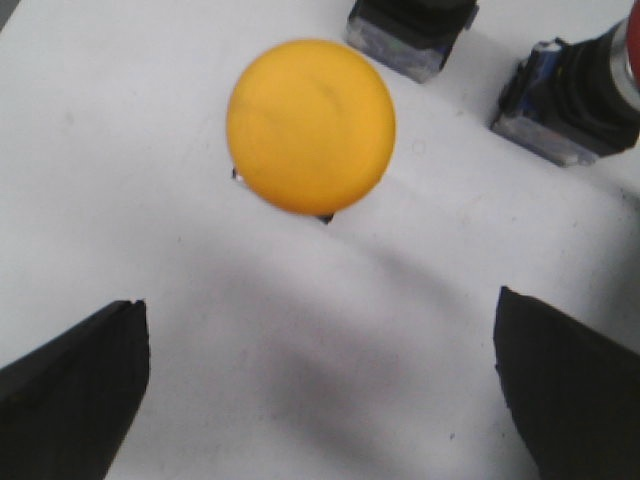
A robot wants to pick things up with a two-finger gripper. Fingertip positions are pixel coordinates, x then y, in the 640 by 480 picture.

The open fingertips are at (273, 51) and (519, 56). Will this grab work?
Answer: No

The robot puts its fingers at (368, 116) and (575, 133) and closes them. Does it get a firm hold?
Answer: No

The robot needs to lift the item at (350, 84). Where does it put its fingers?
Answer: [[198, 109], [406, 188]]

